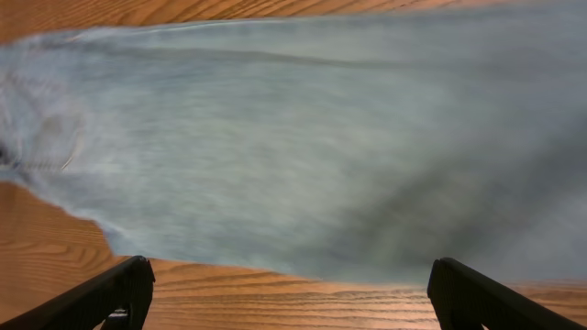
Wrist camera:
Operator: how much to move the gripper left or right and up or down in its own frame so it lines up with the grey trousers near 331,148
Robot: The gripper should go 33 mm right and 22 mm down.
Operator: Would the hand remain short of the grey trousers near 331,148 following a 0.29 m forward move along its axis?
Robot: No
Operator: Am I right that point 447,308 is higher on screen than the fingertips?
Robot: No.
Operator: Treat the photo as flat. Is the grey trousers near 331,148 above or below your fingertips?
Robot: In the photo, the grey trousers near 331,148 is above the fingertips.
